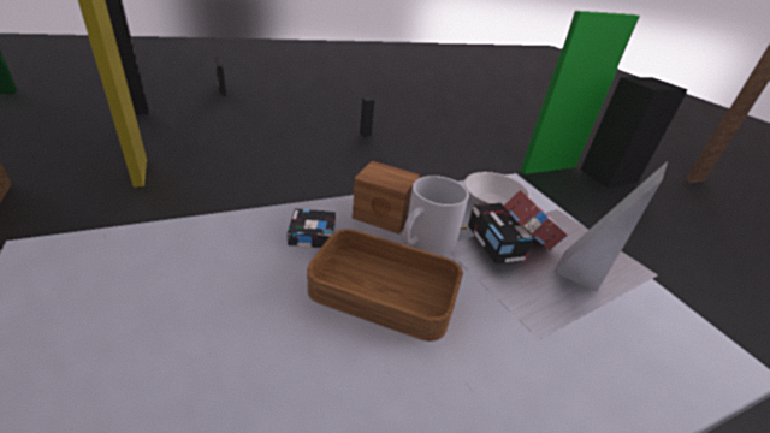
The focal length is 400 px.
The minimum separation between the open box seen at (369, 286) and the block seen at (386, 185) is 0.072 m.
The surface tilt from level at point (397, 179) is 0 deg.
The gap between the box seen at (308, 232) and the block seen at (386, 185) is 0.034 m.
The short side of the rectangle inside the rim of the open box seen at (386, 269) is 0.115 m.
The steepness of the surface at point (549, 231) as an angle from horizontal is 90 deg.
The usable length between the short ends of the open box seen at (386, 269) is 0.191 m.
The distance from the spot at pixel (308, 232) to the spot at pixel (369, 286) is 0.133 m.
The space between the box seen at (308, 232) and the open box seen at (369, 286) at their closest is 0.008 m.
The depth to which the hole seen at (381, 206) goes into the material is 0.008 m.
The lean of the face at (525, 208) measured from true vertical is 37 deg.
